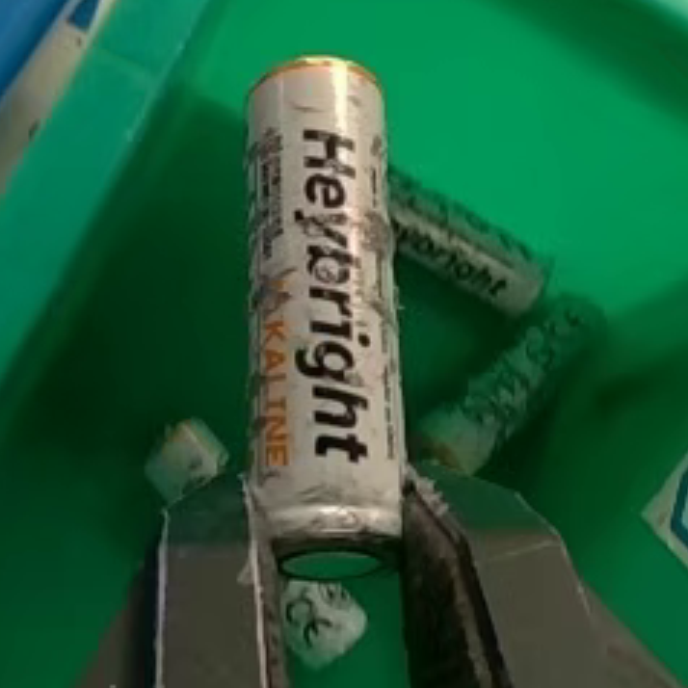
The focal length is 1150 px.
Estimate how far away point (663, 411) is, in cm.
19.1
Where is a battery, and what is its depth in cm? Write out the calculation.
Location: (325, 304)
Endpoints: (254, 319), (396, 318)
Size in pixels = √((396 − 254)² + (319 − 318)²) = 142 px
Real size ≈ 1.4 cm
Depth = focal length × real size ÷ size in pixels = 1150 × 1.4 ÷ 142 = 11.3 cm
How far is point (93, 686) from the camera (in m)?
0.070
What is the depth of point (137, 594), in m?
0.078
